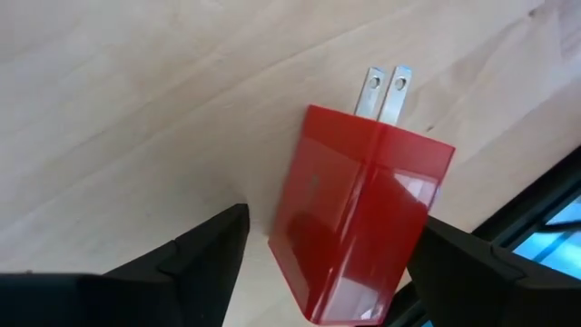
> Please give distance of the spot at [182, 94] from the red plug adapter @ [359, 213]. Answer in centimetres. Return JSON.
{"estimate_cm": 6.1}
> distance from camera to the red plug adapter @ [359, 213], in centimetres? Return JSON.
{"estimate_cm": 7.5}
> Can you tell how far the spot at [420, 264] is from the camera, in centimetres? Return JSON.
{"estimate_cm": 8.8}
